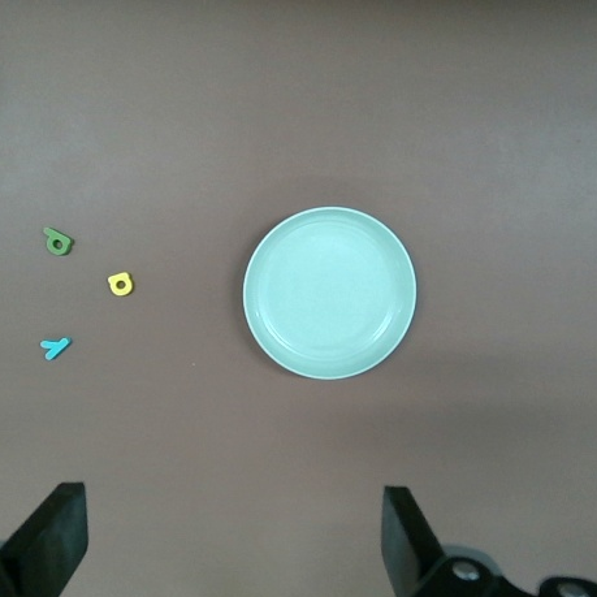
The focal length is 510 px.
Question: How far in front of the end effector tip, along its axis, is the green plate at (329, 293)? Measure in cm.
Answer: About 43.6 cm along the axis.

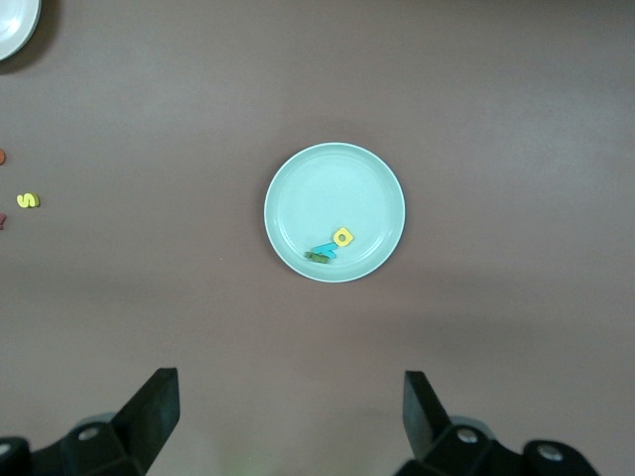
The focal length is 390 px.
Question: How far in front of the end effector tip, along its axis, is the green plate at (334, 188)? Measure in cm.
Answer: About 40.2 cm along the axis.

